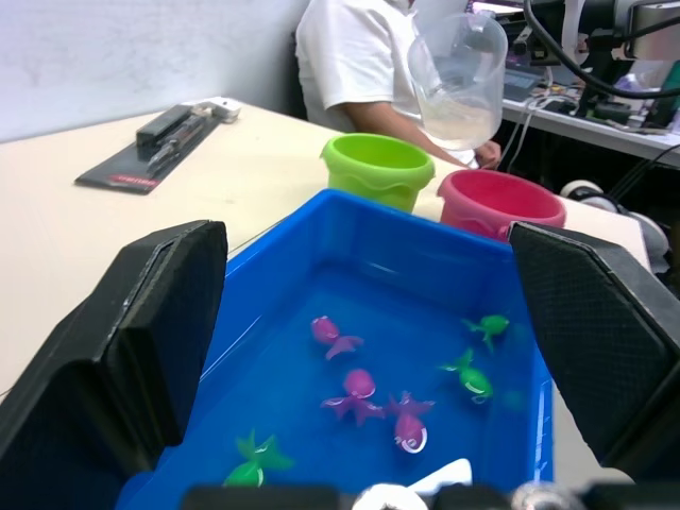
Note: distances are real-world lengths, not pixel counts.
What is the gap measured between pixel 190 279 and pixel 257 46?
940 millimetres

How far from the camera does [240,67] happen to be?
2.843 ft

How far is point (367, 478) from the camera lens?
0.703 feet

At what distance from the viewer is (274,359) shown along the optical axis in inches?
10.78

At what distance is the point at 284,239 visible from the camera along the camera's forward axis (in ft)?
0.942

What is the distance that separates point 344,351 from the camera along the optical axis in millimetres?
287

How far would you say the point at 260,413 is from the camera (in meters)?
0.237

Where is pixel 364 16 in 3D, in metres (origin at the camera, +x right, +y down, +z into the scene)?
(0.050, -0.483, 0.850)

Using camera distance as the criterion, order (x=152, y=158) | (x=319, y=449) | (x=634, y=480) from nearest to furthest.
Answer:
(x=634, y=480) → (x=319, y=449) → (x=152, y=158)

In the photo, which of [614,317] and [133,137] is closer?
[614,317]

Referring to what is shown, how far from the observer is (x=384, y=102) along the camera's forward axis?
2.871ft

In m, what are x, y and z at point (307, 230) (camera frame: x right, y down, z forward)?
(-0.025, -0.017, 0.323)

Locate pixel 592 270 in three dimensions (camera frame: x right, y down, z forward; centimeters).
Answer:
(4.1, 0.3, 6.8)

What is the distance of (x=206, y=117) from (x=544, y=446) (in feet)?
2.233

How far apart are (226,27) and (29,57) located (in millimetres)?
364

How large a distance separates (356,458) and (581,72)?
1.195 ft

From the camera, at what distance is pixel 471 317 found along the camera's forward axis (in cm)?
33.3

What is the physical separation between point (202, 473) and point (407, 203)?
291 mm

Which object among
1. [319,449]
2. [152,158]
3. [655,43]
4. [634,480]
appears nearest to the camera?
[634,480]

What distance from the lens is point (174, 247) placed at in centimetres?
7.2

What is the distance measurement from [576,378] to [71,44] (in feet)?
2.467

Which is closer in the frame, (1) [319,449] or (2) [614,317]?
(2) [614,317]

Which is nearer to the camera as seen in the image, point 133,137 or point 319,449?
point 319,449
